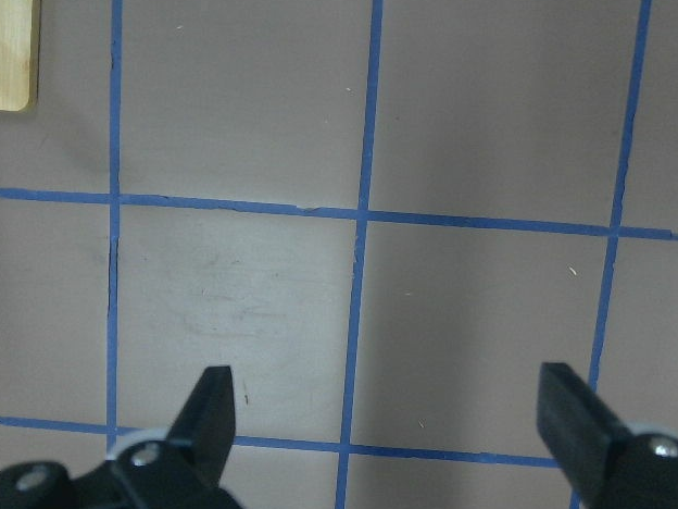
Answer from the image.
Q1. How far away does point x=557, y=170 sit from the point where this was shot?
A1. Roughly 47.0 cm

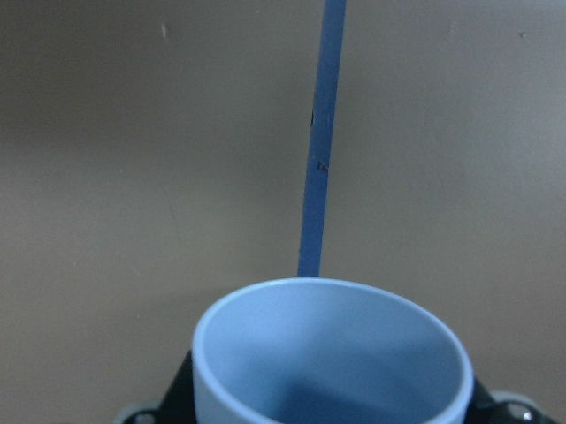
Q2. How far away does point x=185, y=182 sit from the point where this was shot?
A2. Roughly 18.0 cm

